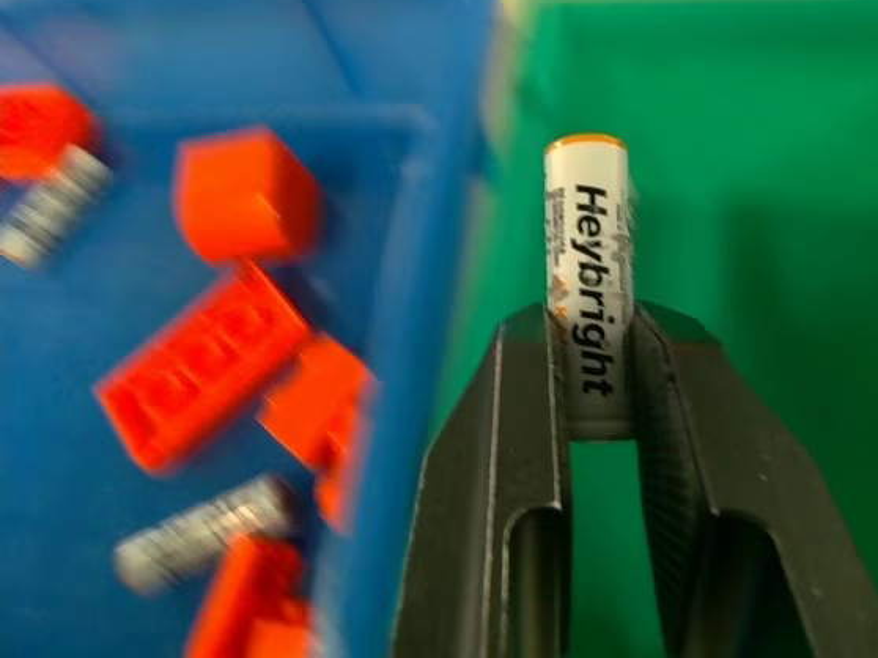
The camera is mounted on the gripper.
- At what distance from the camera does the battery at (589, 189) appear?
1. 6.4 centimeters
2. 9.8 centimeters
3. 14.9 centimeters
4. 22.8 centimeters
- 2
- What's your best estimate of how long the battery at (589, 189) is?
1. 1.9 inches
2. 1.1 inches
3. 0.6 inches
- 1
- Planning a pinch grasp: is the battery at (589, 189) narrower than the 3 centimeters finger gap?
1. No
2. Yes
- 2
